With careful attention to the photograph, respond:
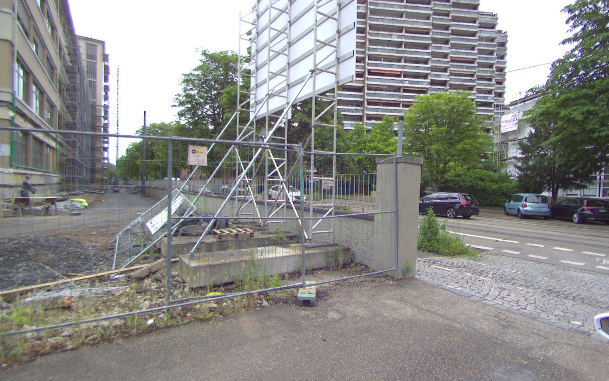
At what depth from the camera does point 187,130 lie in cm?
2555

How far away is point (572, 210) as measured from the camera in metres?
17.9

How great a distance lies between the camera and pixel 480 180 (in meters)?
29.5

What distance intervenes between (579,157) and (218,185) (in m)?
23.3

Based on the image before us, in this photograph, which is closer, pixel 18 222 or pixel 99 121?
pixel 18 222

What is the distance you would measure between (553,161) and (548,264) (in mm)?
18526

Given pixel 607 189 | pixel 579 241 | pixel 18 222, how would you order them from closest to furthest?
1. pixel 579 241
2. pixel 18 222
3. pixel 607 189

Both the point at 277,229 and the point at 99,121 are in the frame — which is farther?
the point at 99,121

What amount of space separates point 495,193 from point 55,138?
4349cm

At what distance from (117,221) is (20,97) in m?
17.3

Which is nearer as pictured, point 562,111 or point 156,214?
point 156,214

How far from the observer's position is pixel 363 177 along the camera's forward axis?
4960 millimetres

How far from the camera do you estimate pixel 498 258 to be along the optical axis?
7.66 meters

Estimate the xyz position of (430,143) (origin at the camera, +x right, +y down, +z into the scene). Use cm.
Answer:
(1008, -386, 2542)

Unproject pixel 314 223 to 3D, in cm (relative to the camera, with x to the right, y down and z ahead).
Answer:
(17, 69, 716)

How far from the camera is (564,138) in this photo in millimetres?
19372

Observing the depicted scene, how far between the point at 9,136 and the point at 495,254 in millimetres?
24175

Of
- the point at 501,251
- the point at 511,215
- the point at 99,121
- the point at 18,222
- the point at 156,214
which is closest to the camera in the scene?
the point at 156,214

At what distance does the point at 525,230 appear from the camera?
41.2 ft

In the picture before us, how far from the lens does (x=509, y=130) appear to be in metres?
37.1

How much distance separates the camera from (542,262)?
7639mm

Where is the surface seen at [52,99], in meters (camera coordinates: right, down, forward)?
(-25.77, -9.12, 31.67)

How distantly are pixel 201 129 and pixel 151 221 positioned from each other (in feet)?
63.3
